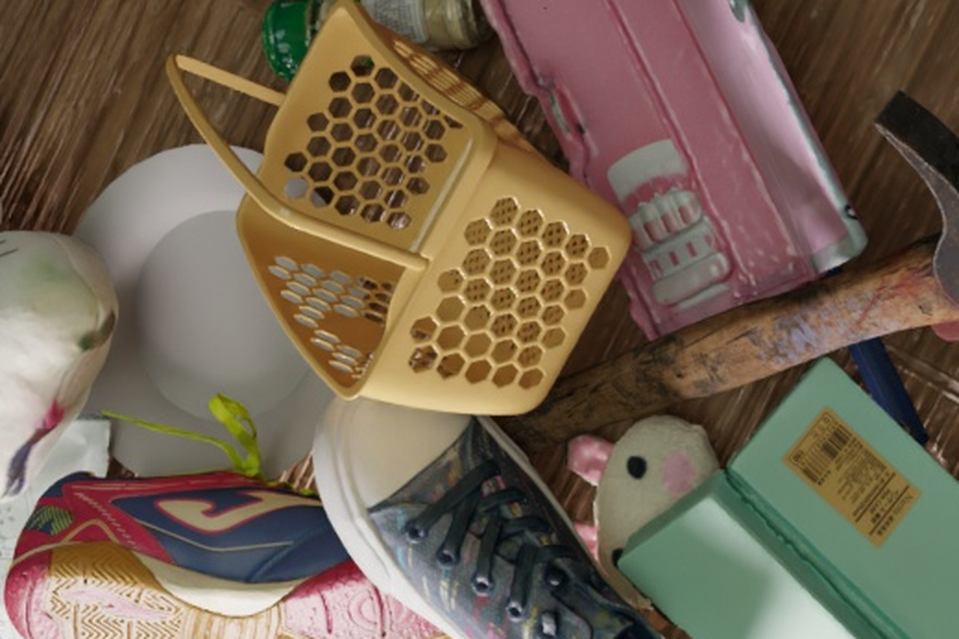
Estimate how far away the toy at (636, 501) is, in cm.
77.2
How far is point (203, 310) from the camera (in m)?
0.84
